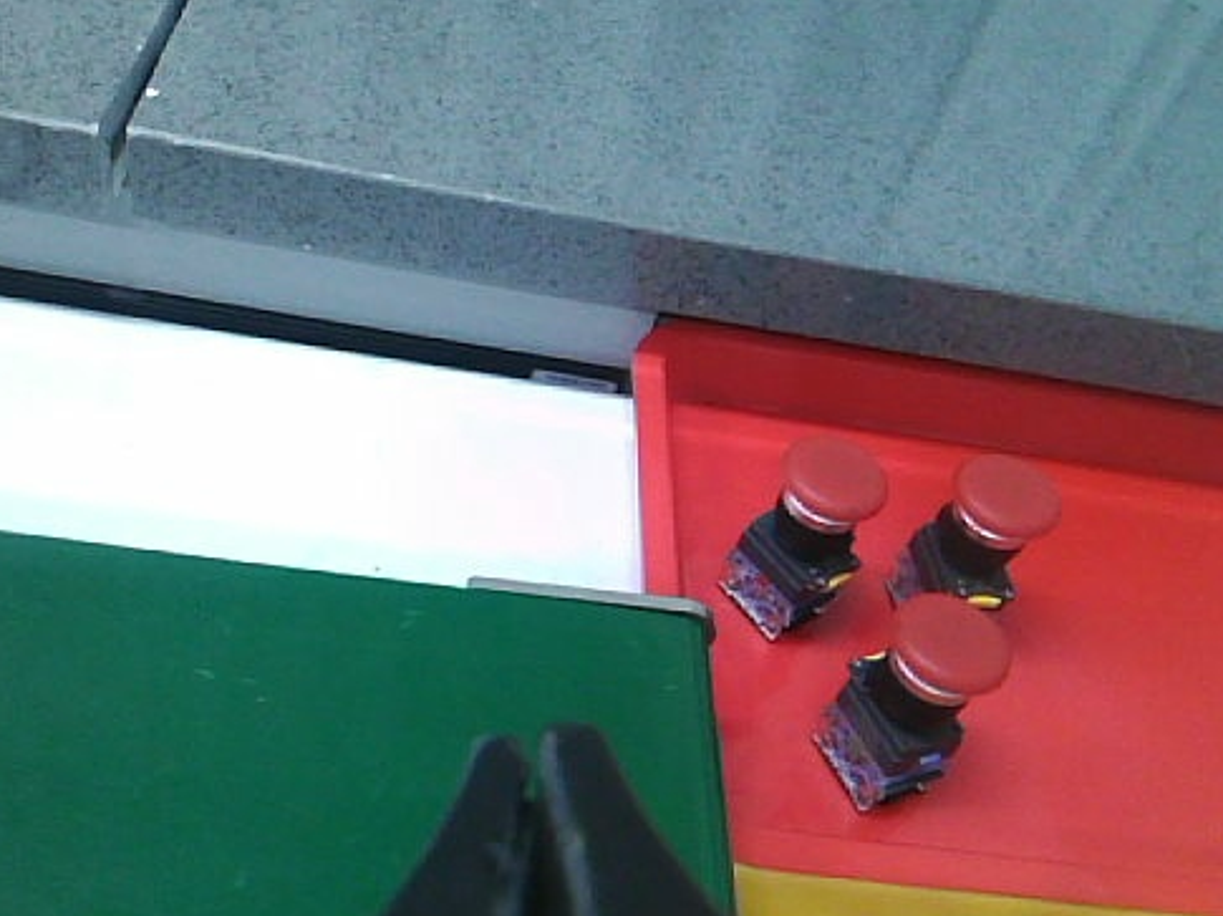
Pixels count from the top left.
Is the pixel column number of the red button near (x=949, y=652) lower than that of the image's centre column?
No

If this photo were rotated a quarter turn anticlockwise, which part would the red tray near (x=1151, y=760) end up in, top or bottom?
Top

